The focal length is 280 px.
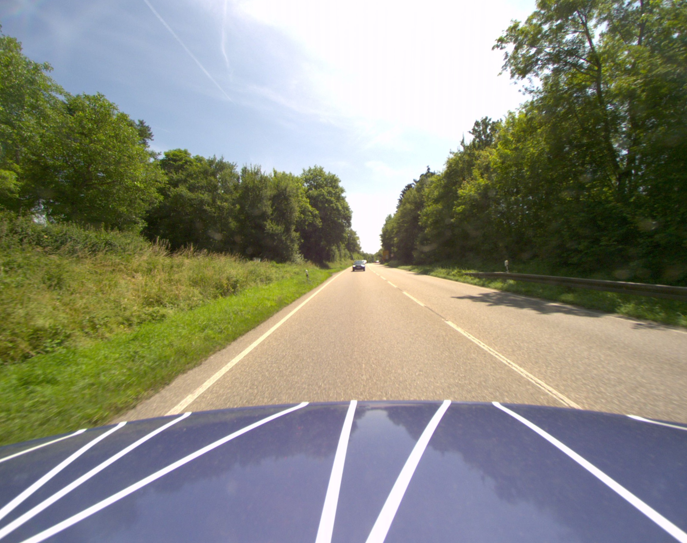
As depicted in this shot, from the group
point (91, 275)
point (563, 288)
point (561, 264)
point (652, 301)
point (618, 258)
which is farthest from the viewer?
point (561, 264)

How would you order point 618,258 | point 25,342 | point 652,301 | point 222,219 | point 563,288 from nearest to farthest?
1. point 25,342
2. point 652,301
3. point 563,288
4. point 618,258
5. point 222,219

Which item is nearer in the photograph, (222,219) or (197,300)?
(197,300)

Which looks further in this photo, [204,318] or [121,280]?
[121,280]

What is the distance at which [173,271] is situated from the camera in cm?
1225

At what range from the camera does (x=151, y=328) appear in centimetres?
741

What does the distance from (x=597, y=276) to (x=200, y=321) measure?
14.8 m

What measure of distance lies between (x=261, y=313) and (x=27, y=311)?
444 centimetres

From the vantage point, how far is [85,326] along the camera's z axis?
6142mm

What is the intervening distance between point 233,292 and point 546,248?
16045mm

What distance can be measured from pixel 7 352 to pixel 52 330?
23.3 inches

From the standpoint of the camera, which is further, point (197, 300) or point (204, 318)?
point (197, 300)

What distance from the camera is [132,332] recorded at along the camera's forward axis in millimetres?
7170

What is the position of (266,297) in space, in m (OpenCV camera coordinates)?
(-3.24, 1.07, 11.90)

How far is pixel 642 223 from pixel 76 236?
81.9ft

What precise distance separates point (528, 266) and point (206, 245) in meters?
27.7

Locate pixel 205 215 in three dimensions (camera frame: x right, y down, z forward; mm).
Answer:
(-14121, -5815, 28779)

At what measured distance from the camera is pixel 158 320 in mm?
7939

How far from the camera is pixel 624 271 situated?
32.2 ft

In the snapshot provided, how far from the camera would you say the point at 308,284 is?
655 inches

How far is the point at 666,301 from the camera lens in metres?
6.04

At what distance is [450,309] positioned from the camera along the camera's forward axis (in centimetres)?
867

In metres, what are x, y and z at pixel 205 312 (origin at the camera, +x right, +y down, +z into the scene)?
(-4.18, 1.23, 8.61)
